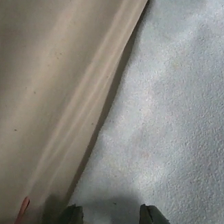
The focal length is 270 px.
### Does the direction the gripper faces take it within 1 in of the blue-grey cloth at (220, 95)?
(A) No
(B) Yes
(A)

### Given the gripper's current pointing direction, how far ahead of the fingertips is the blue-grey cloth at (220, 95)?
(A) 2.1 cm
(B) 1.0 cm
(A)

